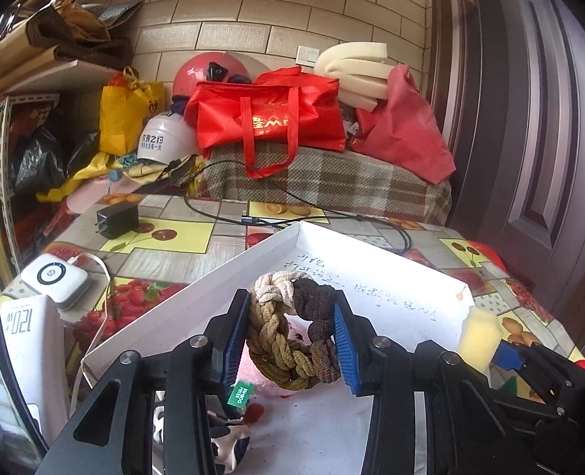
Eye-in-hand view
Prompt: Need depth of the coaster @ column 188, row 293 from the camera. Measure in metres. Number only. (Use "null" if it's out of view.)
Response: null

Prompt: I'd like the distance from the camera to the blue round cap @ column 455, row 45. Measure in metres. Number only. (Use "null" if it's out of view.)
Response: null

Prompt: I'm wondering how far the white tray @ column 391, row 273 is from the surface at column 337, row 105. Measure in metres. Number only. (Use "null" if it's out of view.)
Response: 0.49

